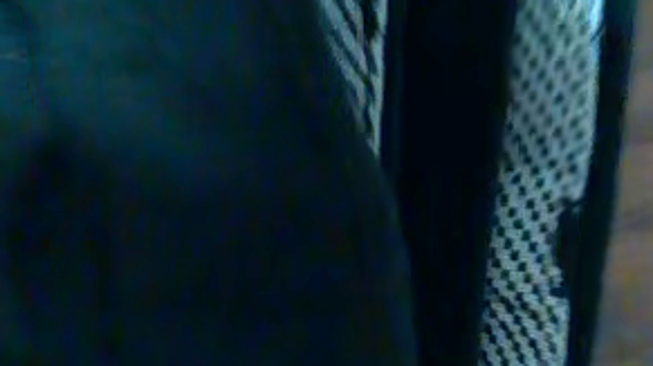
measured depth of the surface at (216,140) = 12 cm
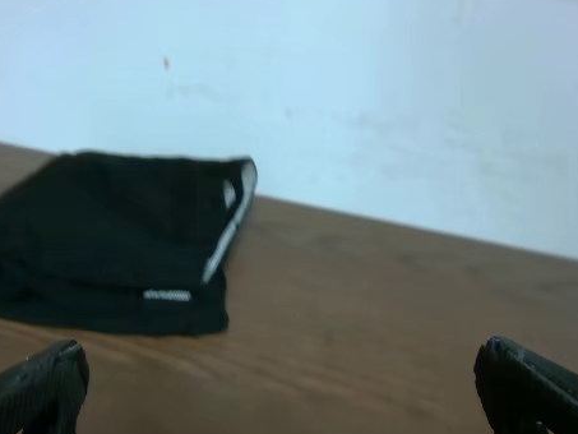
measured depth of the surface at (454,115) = 57 cm
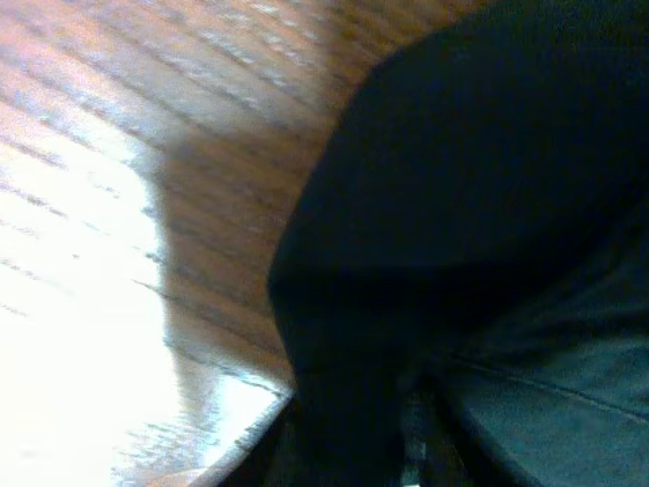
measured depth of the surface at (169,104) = 7 cm
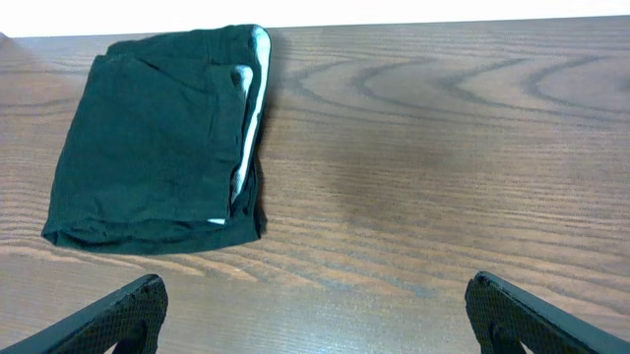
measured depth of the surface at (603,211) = 31 cm
